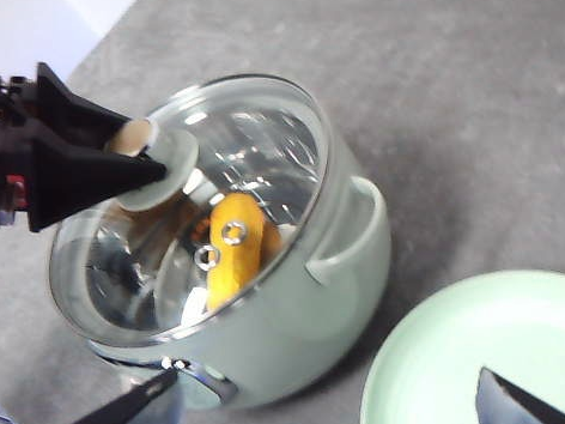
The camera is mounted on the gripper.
(1) left or right of the jaws: the yellow-orange corn
Solution: left
(2) Along the gripper's pointing direction, how far is the fingertip plane from the yellow-orange corn (millimeters)?
Solution: about 289 mm
